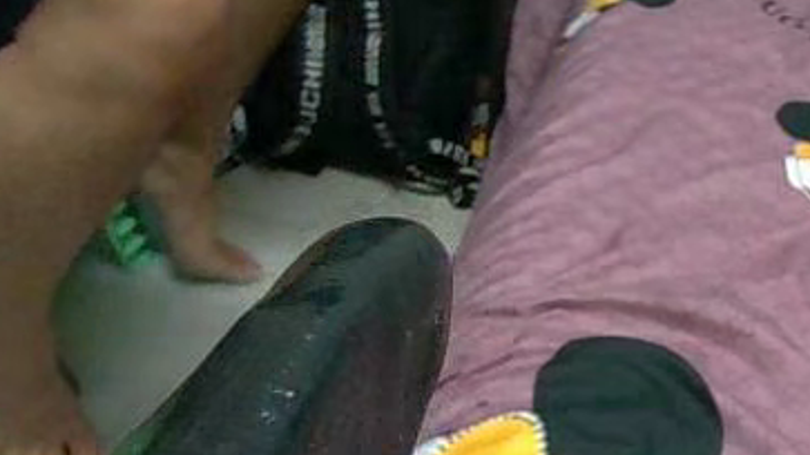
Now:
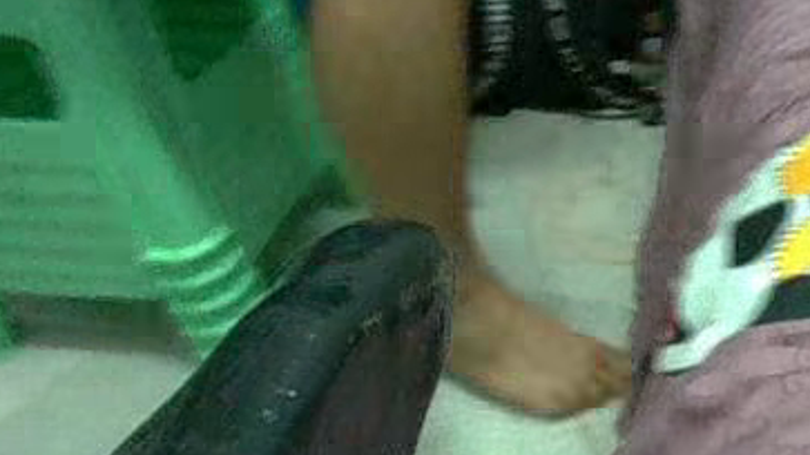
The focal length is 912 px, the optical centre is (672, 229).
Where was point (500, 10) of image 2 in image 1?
[314, 76]
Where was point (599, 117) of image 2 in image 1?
[412, 189]
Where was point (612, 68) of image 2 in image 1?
[429, 145]
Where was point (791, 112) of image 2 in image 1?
[464, 386]
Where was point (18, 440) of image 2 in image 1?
out of view
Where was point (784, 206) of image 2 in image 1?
out of view
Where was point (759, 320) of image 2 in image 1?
out of view
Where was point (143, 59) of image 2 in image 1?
out of view
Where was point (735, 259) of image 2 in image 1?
out of view
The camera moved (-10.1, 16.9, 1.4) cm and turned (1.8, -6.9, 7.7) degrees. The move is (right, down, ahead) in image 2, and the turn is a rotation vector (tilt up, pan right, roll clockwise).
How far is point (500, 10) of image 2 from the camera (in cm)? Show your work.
Same point in image 1: (314, 76)
Lens distortion: small
Corrected for the turn = (314, 76) rotated by (-1.8, 6.9, -7.7) degrees = (422, 151)
Parallax in y = 151 - 10 = 141 px
Pixels from centre = 151 - 229 = -78 px
Depth = (focal length * move down - pixels from centre * move ahead) / parallax = (912 * 16.9 - (-78) * 1.4) / 141 = (15412.8 - (-109.2)) / 141 = 15522 / 141 = 110.1 cm
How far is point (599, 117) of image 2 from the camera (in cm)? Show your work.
Same point in image 1: (412, 189)
Lens distortion: small
Corrected for the turn = (412, 189) rotated by (-1.8, 6.9, -7.7) degrees = (526, 245)
Parallax in y = 245 - 117 = 128 px
Pixels from centre = 245 - 229 = 16 px
Depth = (focal length * move down - pixels from centre * move ahead) / parallax = (912 * 16.9 - 16 * 1.4) / 128 = (15412.8 - 22.4) / 128 = 15390.4 / 128 = 120.2 cm
